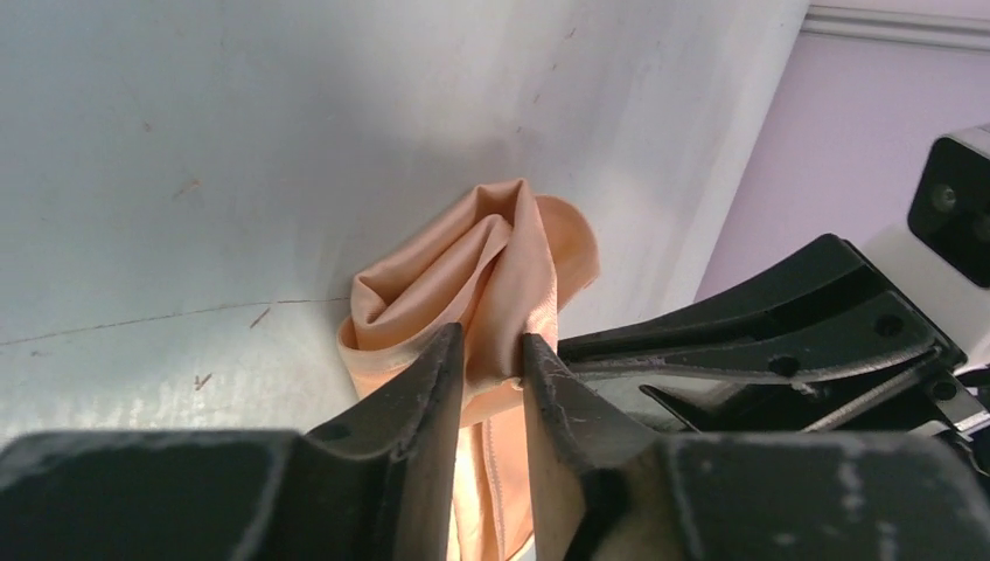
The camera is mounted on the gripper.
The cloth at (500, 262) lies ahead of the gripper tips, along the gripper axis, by 0.025 meters.
